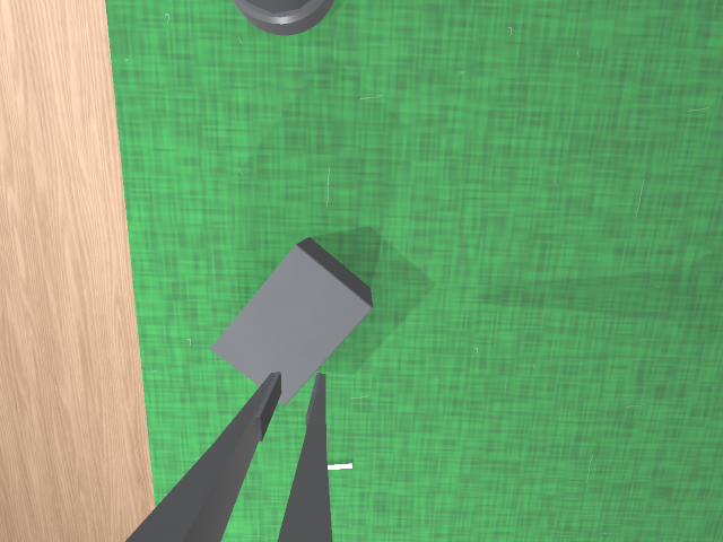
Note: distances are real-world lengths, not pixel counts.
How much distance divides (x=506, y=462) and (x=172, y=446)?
0.344m

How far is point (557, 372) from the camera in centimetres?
32.2

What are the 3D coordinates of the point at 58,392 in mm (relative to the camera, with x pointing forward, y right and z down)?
(1078, -992, 397)

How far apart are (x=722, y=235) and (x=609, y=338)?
0.432 ft

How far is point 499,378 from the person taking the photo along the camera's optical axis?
1.059 ft

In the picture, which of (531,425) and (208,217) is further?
(531,425)

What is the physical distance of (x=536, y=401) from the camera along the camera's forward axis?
32.7 cm

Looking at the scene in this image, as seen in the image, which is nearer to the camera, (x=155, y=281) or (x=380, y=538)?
(x=155, y=281)

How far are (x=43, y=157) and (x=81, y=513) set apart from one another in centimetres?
120.5

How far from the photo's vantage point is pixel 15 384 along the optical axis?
107.3 cm

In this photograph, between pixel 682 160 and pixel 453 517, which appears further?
pixel 453 517

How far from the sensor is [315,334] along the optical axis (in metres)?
0.248

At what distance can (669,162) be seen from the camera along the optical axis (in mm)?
285

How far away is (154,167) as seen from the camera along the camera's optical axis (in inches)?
11.23

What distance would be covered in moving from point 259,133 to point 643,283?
37.2 cm

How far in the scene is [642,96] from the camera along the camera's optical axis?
27.5cm

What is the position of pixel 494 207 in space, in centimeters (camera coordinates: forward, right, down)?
(29.2, 11.8, -5.7)

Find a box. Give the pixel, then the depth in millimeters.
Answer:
[295, 318], 246 millimeters
